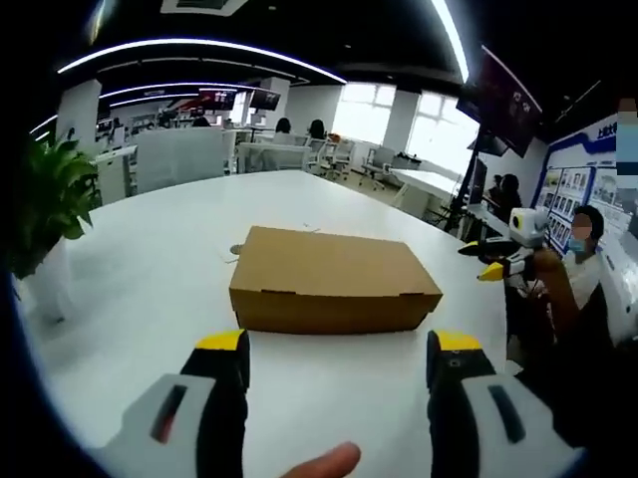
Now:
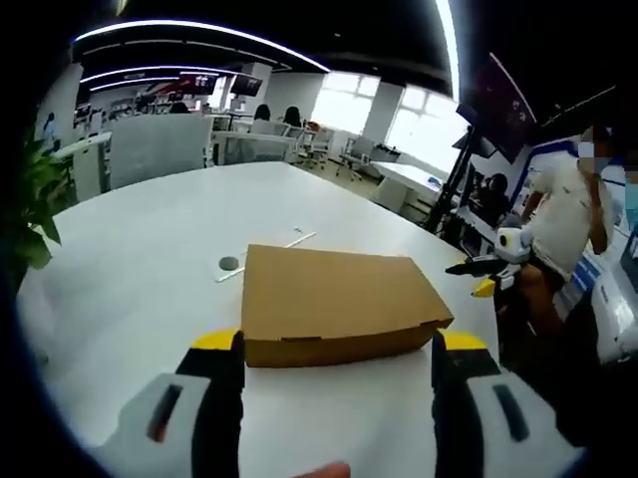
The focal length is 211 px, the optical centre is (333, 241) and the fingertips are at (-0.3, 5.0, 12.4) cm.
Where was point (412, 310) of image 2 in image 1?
[396, 282]
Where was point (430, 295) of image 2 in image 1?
[419, 272]
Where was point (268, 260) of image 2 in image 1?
[267, 238]
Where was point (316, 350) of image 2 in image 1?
[303, 311]
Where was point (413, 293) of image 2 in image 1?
[402, 270]
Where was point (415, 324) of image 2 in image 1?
[397, 293]
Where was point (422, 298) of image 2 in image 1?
[411, 274]
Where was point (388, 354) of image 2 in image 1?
[379, 329]
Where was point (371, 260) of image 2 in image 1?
[364, 242]
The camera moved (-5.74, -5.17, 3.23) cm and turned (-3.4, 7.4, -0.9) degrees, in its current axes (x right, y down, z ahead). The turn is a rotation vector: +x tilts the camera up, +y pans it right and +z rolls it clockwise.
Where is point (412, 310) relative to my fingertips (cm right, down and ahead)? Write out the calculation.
Same point in image 1: (396, 282)
Lens distortion: too large to triangulate
Depth by eye ~ 26.6 cm
Right of the camera ~ 10.9 cm
Down from the camera ~ 9.5 cm
Offset = (right, down, depth) - fingertips = (10.9, 9.5, 26.6) - (-0.3, 5.0, 12.4) = (11.2, 4.5, 14.2) cm
Would closing now pinch that exact spot? no
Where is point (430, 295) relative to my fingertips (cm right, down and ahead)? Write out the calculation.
Same point in image 1: (419, 272)
Lens distortion: too large to triangulate
Depth by eye ~ 30.4 cm
Right of the camera ~ 15.4 cm
Down from the camera ~ 8.6 cm
Offset = (right, down, depth) - fingertips = (15.4, 8.6, 30.4) - (-0.3, 5.0, 12.4) = (15.7, 3.6, 18.0) cm
Would closing now pinch that exact spot? no
